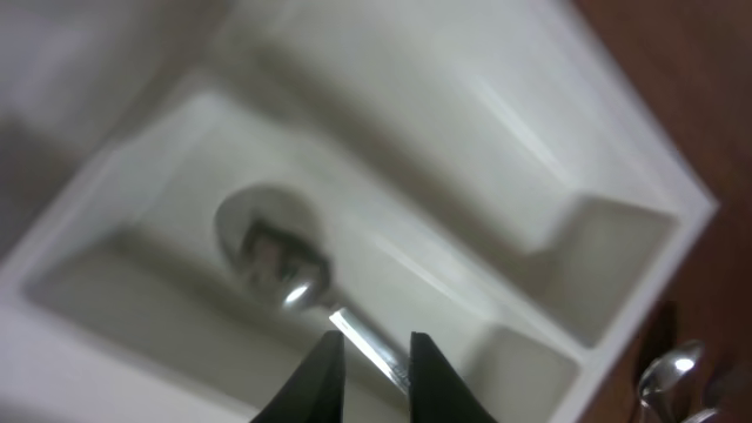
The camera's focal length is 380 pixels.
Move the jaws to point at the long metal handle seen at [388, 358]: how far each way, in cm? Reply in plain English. Aligning the claw with the long metal handle seen at [388, 358] in the tool frame takes 0.9 cm to the right and 9.8 cm down.
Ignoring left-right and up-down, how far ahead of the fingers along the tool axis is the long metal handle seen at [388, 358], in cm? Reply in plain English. The approach-axis offset between the TCP and the long metal handle seen at [388, 358] is 9.2 cm.
